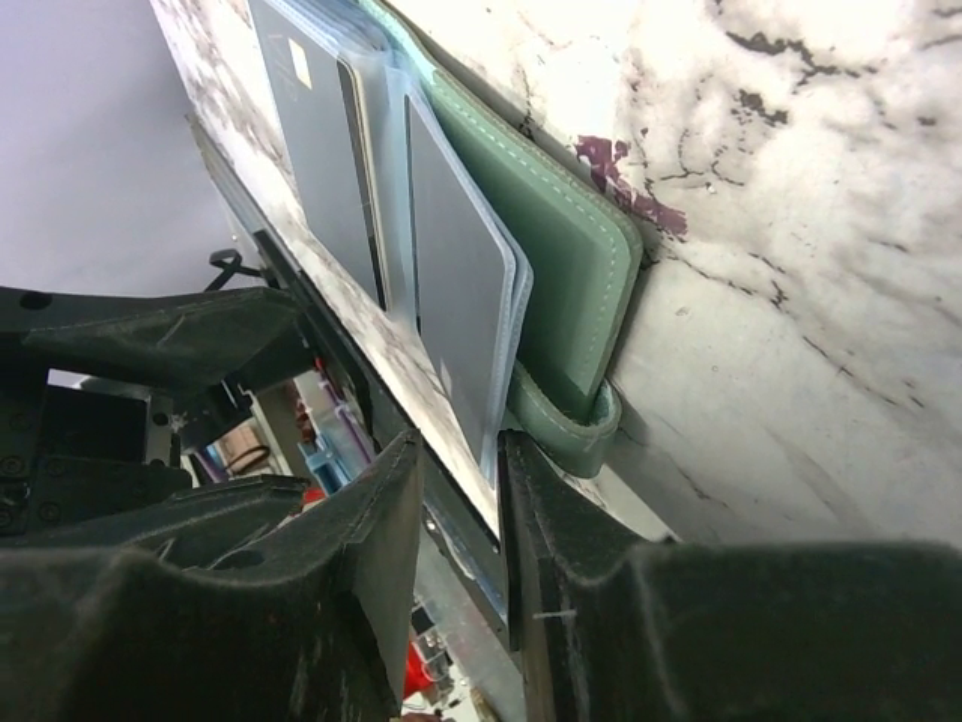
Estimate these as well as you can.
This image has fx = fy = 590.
- depth reading for the sage-green soft folding card holder at pixel 579,241: 10.1 centimeters
- L/R of the sage-green soft folding card holder at pixel 579,241 w.r.t. gripper: right
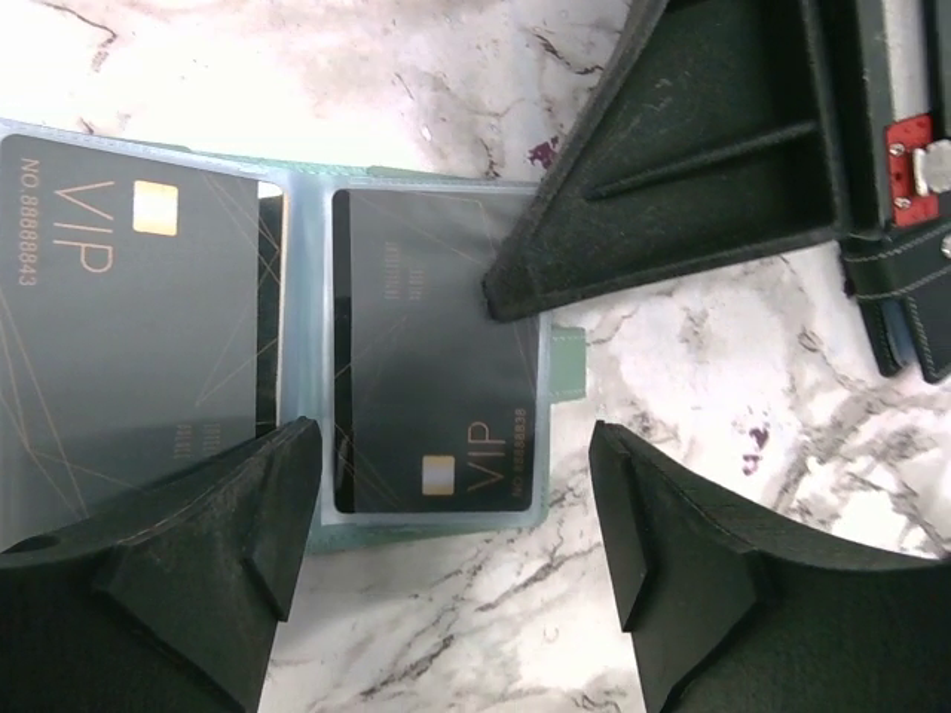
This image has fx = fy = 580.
- depth reading for the dark VIP card at pixel 437,379: 15.6 centimeters
